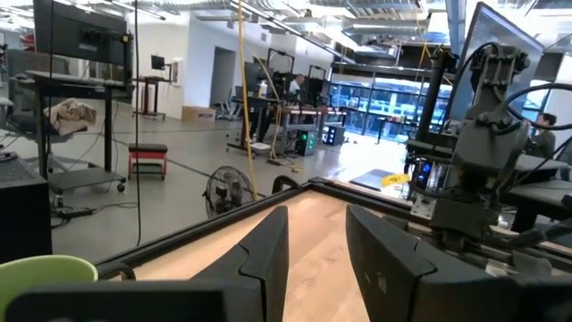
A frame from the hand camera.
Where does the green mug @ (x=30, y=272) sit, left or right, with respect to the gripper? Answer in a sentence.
To bring the tool in line with the green mug @ (x=30, y=272), nudge it left.
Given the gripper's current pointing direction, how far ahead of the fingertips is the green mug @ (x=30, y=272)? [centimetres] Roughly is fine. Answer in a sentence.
Along the tool axis, the green mug @ (x=30, y=272) sits beyond the tool tip by 8 centimeters.
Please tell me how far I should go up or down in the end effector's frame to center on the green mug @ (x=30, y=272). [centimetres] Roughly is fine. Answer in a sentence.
In the wrist view, the vertical jog that puts the tool tip in line with the green mug @ (x=30, y=272) is 10 centimeters down.
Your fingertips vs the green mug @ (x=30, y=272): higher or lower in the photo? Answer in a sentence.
The fingertips are higher in the photo.
